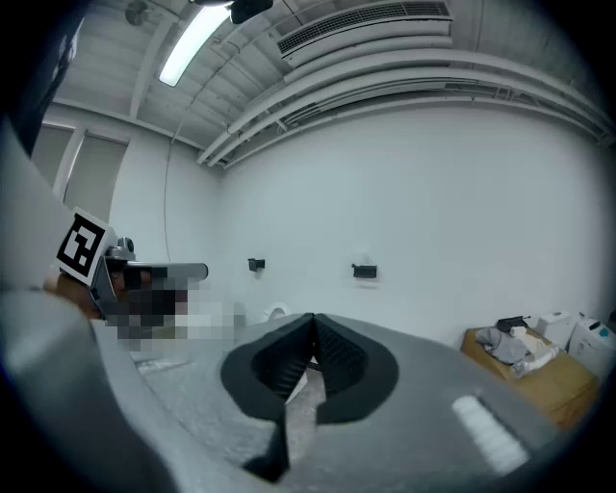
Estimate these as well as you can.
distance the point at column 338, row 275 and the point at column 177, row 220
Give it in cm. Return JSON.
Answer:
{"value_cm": 229.4}
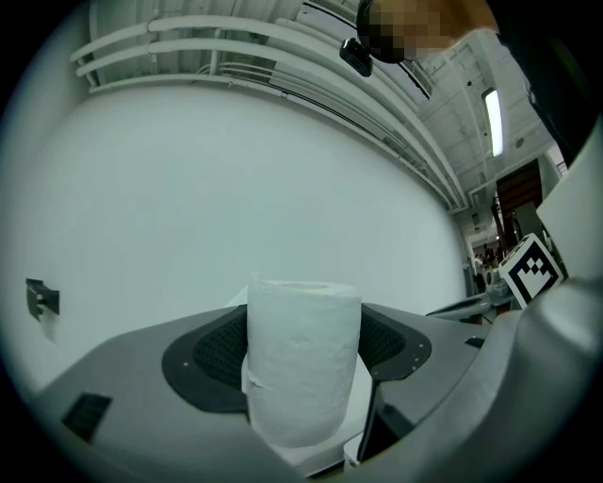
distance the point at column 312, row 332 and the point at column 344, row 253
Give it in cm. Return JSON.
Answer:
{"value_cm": 60.9}
